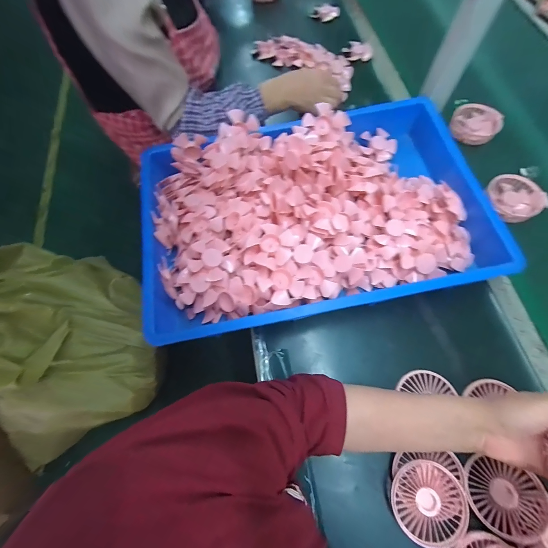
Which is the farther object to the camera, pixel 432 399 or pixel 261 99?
pixel 261 99

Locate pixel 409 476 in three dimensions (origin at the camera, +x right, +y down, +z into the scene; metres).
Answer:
(0.177, 0.264, 0.362)

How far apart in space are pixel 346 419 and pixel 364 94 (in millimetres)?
683

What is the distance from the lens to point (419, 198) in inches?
19.18

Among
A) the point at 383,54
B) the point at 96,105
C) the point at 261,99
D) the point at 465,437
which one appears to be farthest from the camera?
the point at 383,54

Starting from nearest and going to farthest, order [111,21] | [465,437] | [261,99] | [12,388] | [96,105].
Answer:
[465,437]
[111,21]
[261,99]
[96,105]
[12,388]

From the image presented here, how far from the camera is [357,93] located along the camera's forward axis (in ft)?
2.12

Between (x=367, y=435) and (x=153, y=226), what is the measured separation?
16.93 inches

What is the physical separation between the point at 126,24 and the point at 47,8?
184 mm

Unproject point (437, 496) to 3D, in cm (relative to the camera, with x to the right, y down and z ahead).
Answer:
(20.6, 28.0, 34.9)

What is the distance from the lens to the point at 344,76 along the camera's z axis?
66.4cm

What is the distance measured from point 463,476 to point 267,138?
0.59 meters

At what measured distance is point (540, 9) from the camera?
2.427 feet

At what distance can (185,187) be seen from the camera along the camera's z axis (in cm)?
51.4

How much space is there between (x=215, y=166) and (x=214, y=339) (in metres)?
0.72

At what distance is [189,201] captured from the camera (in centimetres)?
48.2

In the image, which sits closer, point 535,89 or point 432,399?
point 432,399

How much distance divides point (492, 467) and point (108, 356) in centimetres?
99.4

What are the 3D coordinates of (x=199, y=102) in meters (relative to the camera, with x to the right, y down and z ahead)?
(-0.150, -0.344, 0.558)

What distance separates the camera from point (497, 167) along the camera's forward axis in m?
0.59

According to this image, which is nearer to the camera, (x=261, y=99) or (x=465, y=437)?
(x=465, y=437)

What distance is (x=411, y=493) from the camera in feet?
1.17

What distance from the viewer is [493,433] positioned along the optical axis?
27.2cm
